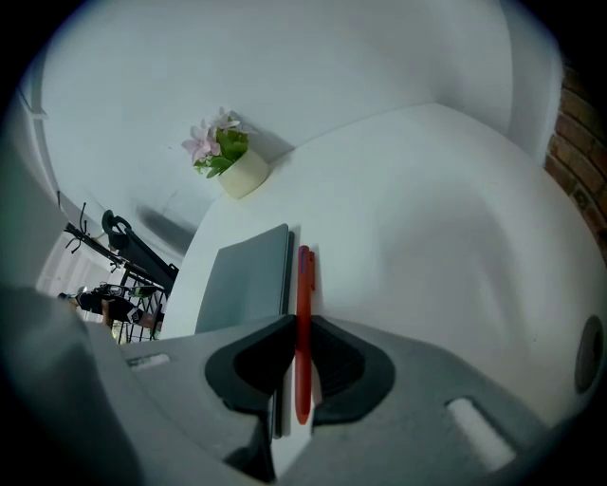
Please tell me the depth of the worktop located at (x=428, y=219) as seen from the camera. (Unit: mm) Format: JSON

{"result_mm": 109}

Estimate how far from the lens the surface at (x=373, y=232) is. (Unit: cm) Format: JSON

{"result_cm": 13.3}

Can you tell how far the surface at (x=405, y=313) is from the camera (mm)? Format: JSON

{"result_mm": 86}

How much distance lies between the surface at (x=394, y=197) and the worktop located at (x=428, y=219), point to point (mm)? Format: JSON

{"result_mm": 45}

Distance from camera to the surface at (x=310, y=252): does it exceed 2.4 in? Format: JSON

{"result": true}

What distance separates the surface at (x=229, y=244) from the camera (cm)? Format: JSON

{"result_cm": 26.2}

